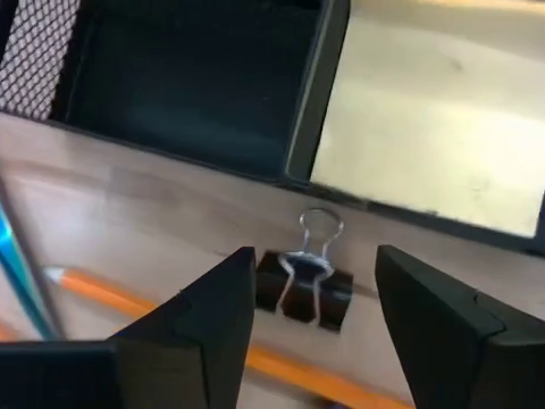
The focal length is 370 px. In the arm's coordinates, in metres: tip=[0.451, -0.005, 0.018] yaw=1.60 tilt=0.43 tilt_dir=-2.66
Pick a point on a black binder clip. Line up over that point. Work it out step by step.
Black binder clip: pixel (304, 289)
Where the gripper would land: (332, 257)
Error right in the image ~ -0.009 m
Error up in the image ~ -0.011 m
Image right, in the arm's axes = (cos(yaw), sin(yaw)) = (cos(1.60), sin(1.60)) = (-0.029, 1.000)
Image up, in the arm's axes = (-sin(yaw), cos(yaw)) = (-1.000, -0.029)
Move = error right * image right + error up * image up = -0.009 * (-0.029, 1.000) + (-0.011) * (-1.000, -0.029) = (0.011, -0.009) m
Target = tip + move = (0.451, -0.005) + (0.011, -0.009) = (0.462, -0.014) m
Length of the move = sqrt(0.011**2 + (-0.009)**2) = 0.014 m
Lined up before the move (within 0.02 m)? 0.014 < 0.02, so yes
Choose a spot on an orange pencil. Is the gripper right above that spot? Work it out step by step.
Orange pencil: pixel (271, 364)
Where the gripper would land: (332, 257)
Error right in the image ~ -0.021 m
Error up in the image ~ -0.038 m
Image right, in the arm's axes = (cos(yaw), sin(yaw)) = (cos(1.60), sin(1.60)) = (-0.029, 1.000)
Image up, in the arm's axes = (-sin(yaw), cos(yaw)) = (-1.000, -0.029)
Move = error right * image right + error up * image up = -0.021 * (-0.029, 1.000) + (-0.038) * (-1.000, -0.029) = (0.039, -0.020) m
Target = tip + move = (0.451, -0.005) + (0.039, -0.020) = (0.490, -0.025) m
Length of the move = sqrt(0.039**2 + (-0.020)**2) = 0.044 m
Lined up (within 0.02 m)? 0.044 >= 0.02, so no
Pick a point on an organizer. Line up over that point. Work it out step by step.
Organizer: pixel (191, 80)
Where the gripper would land: (332, 257)
Error right in the image ~ -0.054 m
Error up in the image ~ 0.068 m
Image right, in the arm's axes = (cos(yaw), sin(yaw)) = (cos(1.60), sin(1.60)) = (-0.029, 1.000)
Image up, in the arm's axes = (-sin(yaw), cos(yaw)) = (-1.000, -0.029)
Move = error right * image right + error up * image up = -0.054 * (-0.029, 1.000) + 0.068 * (-1.000, -0.029) = (-0.066, -0.056) m
Target = tip + move = (0.451, -0.005) + (-0.066, -0.056) = (0.385, -0.061) m
Length of the move = sqrt((-0.066)**2 + (-0.056)**2) = 0.087 m
Lined up before the move (within 0.02 m)? 0.087 >= 0.02, so no
